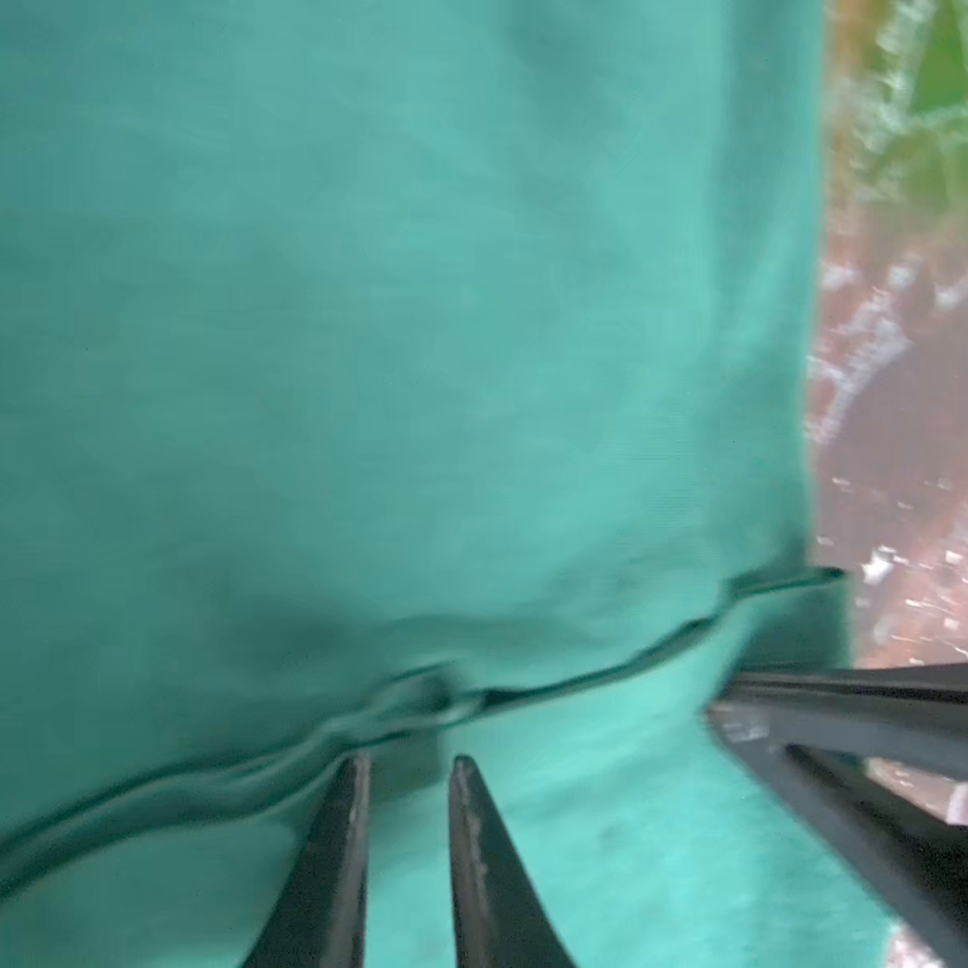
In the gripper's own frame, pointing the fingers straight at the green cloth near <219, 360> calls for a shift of 2.8 cm to the left and 6.5 cm up.
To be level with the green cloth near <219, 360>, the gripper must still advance 2.3 cm.
